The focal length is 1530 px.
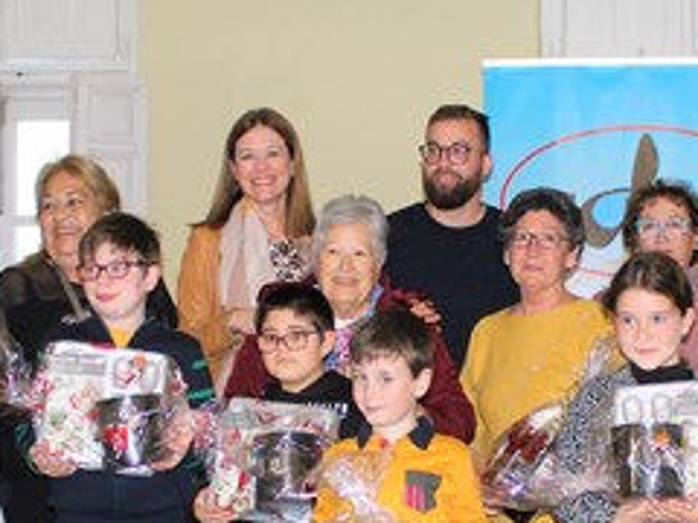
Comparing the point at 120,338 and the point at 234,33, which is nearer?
the point at 120,338

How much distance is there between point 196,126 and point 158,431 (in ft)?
12.7

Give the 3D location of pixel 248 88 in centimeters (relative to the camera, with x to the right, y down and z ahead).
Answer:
(-44, -76, 691)

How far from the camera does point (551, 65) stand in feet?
17.9

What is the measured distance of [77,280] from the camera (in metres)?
3.69

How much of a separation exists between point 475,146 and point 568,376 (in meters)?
0.76

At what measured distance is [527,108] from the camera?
544 cm

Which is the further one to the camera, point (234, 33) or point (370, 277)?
point (234, 33)

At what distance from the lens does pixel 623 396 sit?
299cm

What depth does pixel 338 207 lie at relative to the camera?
11.6 feet

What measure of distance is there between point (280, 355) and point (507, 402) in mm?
654

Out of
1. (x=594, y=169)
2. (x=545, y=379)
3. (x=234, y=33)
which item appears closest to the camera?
(x=545, y=379)

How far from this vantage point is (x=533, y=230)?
11.8ft

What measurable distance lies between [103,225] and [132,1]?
3.90 metres

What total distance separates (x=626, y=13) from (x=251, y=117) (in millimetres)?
3440

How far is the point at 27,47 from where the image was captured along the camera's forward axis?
7120mm

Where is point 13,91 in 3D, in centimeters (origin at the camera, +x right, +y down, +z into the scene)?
(-153, -77, 713)

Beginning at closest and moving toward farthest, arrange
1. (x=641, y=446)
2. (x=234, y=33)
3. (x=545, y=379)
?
(x=641, y=446), (x=545, y=379), (x=234, y=33)

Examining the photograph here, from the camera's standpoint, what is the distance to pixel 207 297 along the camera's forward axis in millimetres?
3943

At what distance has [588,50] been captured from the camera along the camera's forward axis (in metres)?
6.92

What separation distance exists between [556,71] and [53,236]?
2.33m

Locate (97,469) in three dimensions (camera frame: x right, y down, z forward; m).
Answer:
(-0.52, 0.43, 3.18)

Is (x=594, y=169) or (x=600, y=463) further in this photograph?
(x=594, y=169)
